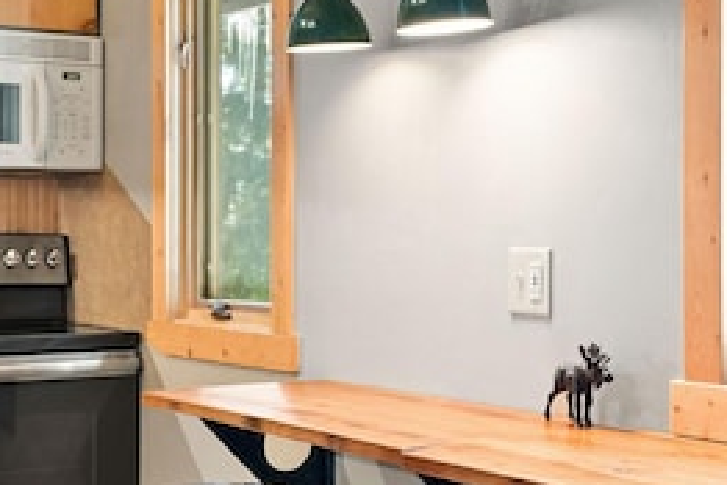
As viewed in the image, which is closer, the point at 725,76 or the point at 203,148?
the point at 725,76

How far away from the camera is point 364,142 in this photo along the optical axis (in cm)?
317

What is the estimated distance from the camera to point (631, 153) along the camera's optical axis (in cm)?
243

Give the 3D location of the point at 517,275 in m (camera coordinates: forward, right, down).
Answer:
(2.70, 0.28, 0.06)

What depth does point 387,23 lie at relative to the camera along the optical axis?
10.2ft

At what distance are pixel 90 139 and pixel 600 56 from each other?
2.27 m

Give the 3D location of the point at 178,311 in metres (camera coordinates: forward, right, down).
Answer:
(4.04, -0.50, 0.19)

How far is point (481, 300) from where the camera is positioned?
9.21 ft

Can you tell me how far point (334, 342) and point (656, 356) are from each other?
1044 mm

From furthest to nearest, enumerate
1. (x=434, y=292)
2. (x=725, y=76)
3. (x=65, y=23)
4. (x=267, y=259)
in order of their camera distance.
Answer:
1. (x=65, y=23)
2. (x=267, y=259)
3. (x=434, y=292)
4. (x=725, y=76)

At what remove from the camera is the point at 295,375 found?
340cm

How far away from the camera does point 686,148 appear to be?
230 cm

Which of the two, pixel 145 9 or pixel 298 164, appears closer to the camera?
pixel 298 164

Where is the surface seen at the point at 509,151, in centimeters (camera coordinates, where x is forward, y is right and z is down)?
(273, 27, -17)

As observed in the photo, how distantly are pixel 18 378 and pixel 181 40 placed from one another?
3.34 ft

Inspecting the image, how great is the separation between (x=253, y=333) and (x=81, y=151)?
1102 mm

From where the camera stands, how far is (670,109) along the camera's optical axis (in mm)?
2353

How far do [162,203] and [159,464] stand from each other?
0.72 metres

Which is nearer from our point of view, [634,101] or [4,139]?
[634,101]

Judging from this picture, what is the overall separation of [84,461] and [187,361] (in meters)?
0.47

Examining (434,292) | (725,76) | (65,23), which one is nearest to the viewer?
(725,76)

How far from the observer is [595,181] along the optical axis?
2.51 meters

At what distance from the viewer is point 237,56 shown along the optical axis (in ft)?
12.6
